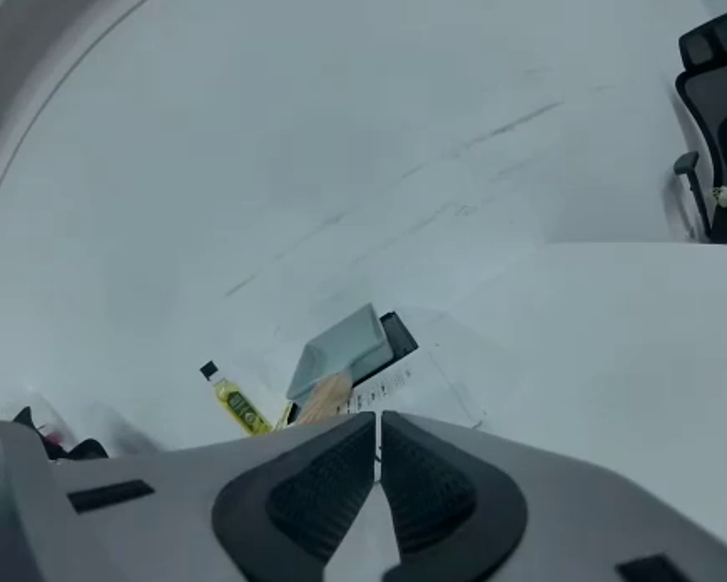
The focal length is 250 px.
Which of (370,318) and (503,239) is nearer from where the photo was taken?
(370,318)

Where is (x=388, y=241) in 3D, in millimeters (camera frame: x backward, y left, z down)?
(-545, -55, -108)

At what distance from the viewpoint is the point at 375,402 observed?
263 millimetres

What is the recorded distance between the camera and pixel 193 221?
20.55 inches

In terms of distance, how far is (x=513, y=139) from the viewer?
20.19 inches

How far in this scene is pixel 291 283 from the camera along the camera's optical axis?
554mm

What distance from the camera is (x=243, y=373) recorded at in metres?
0.586

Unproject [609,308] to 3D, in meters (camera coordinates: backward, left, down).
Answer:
(-0.258, -0.333, 0.024)

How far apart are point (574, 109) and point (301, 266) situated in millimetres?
875

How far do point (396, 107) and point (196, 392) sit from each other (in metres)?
0.869

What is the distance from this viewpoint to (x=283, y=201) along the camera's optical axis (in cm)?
52.5

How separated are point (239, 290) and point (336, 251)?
0.241 m

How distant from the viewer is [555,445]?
171mm

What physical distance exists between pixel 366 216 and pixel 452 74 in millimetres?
427

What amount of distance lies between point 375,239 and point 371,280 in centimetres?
8.9

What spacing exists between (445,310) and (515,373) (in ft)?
0.971

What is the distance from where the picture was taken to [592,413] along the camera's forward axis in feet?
0.558

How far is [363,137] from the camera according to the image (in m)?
0.509

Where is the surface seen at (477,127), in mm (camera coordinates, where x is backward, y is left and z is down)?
(-508, -268, -391)
